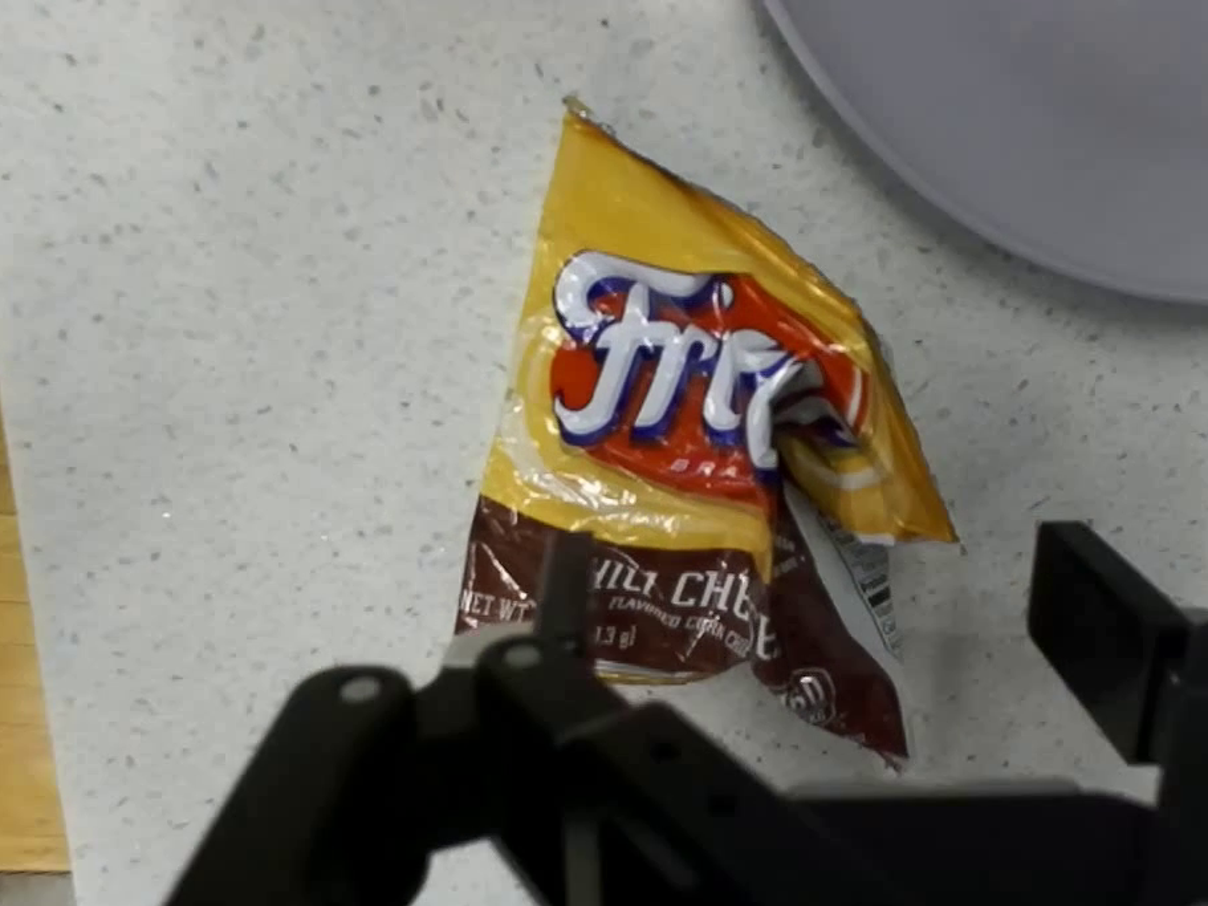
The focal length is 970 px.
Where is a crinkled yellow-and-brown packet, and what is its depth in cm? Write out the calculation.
Location: (702, 395)
Edges: (510, 379), (928, 473)
Size in pixels = √((928 − 510)² + (473 − 379)²) = 428 px
Real size ≈ 9.4 cm
Depth = focal length × real size / size in pixels = 970 × 9.4 / 428 = 21.3 cm
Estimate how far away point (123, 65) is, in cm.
19.7
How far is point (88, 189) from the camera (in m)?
0.205
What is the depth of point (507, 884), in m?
0.281
